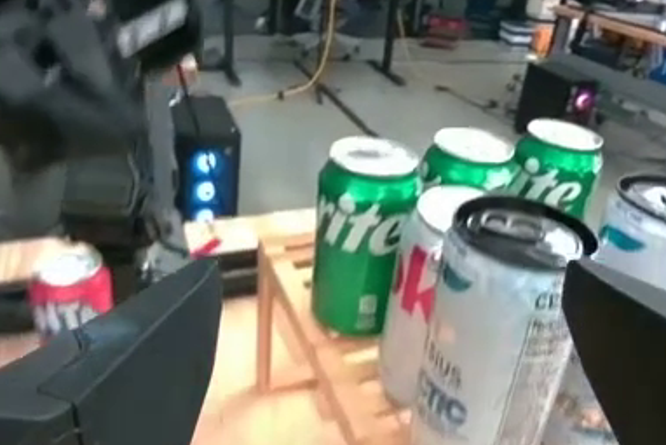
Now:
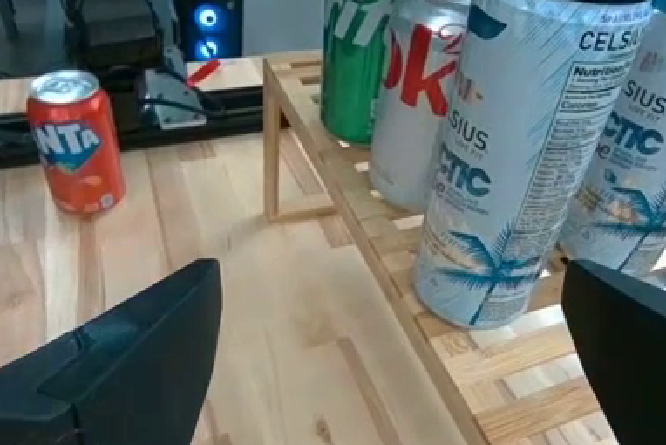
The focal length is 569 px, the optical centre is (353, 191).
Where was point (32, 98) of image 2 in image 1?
[36, 278]
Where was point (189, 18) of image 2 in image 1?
[187, 164]
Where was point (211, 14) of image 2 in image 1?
[209, 159]
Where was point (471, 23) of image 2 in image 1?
[444, 274]
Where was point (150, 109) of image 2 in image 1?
[148, 277]
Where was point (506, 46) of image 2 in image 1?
[473, 301]
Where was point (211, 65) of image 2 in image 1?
[208, 229]
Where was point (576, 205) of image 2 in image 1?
[555, 414]
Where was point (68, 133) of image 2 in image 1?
[68, 311]
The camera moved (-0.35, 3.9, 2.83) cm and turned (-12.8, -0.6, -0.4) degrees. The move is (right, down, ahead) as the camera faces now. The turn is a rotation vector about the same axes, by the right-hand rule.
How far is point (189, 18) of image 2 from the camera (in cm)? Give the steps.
Match in image 1: (187, 164)
Lens distortion: small
Without the rotation = (187, 164) rotated by (12.8, 0.6, 0.4) degrees = (188, 32)
Disparity in y = 32 - 18 = 14 px
Pixels from centre = 32 - 191 = -159 px
Depth = (focal length × move down - pixels from centre × move ahead) / disparity = (569 × 3.9 - (-159) × 2.83) / 14 = (2219.1 - (-449.97)) / 14 = 2669.07 / 14 = 190.6 cm
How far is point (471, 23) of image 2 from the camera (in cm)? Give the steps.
Match in image 1: (444, 274)
Lens distortion: small
Without the rotation = (444, 274) rotated by (12.8, 0.6, 0.4) degrees = (449, 147)
Disparity in y = 147 - 23 = 124 px
Pixels from centre = 147 - 191 = -44 px
Depth = (focal length × move down - pixels from centre × move ahead) / disparity = (569 × 3.9 - (-44) × 2.83) / 124 = (2219.1 - (-124.52)) / 124 = 2343.62 / 124 = 18.9 cm
